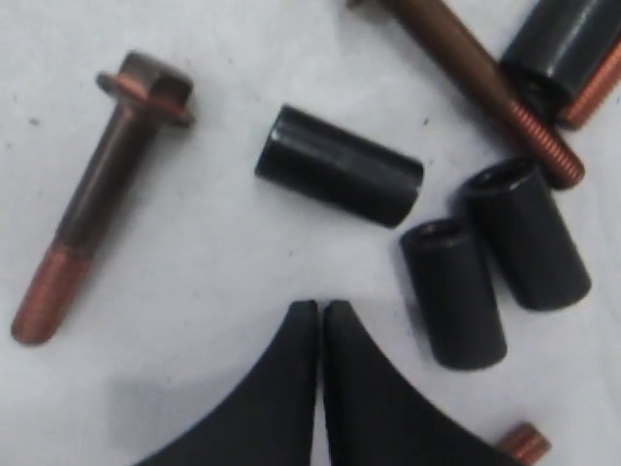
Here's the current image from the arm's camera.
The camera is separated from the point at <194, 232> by 0.117 m.
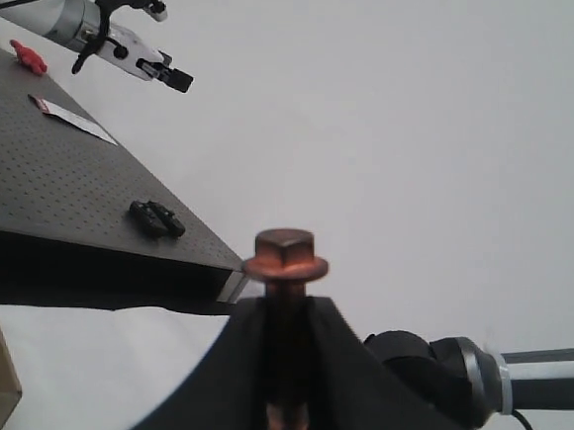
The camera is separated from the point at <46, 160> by 0.880 m.
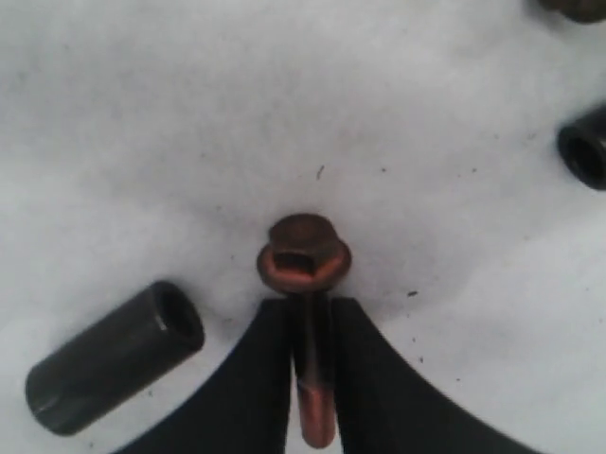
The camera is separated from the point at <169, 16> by 0.088 m.
